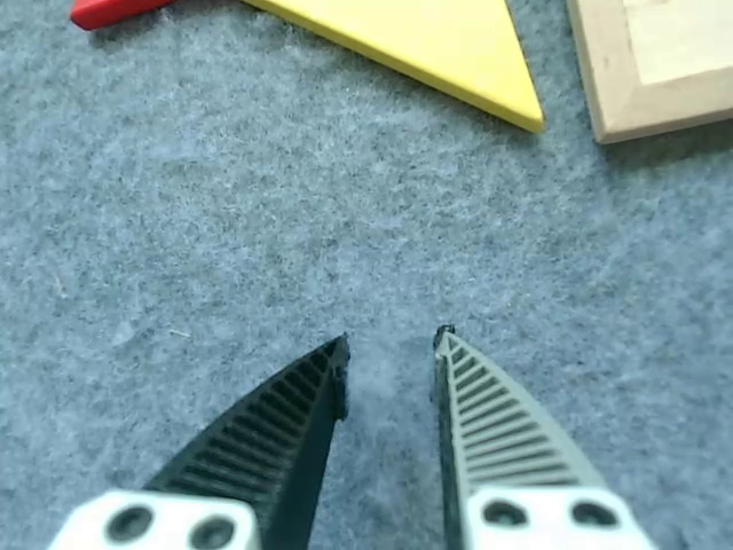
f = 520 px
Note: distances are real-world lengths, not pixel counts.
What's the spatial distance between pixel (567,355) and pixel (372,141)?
0.073 meters
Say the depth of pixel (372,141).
0.136 meters
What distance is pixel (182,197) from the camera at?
0.145 meters
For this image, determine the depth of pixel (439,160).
0.132 meters
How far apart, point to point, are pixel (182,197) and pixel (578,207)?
0.105 meters
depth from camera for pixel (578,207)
0.126 meters
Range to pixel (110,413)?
0.147 meters
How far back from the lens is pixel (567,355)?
0.125 meters
